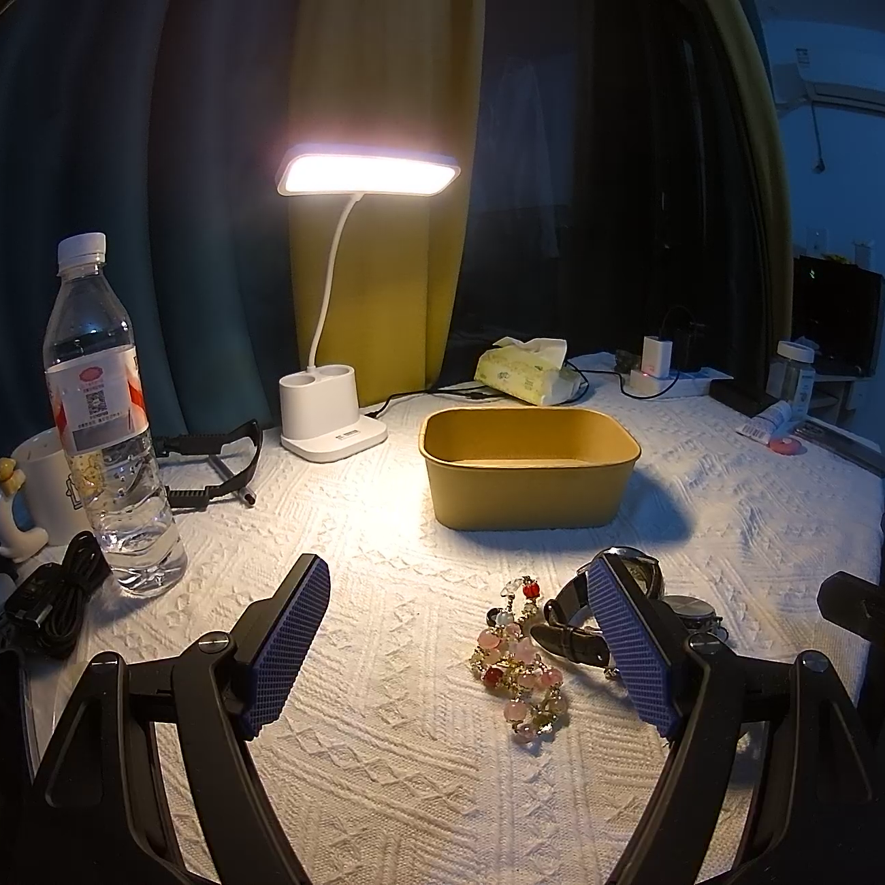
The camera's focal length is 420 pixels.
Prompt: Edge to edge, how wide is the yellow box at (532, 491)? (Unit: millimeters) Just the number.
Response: 146

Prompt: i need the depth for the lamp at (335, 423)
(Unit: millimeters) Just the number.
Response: 443

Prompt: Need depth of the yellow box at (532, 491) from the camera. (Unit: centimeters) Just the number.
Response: 27.9

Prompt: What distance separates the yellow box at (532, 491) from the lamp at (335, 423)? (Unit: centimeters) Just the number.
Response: 25.2

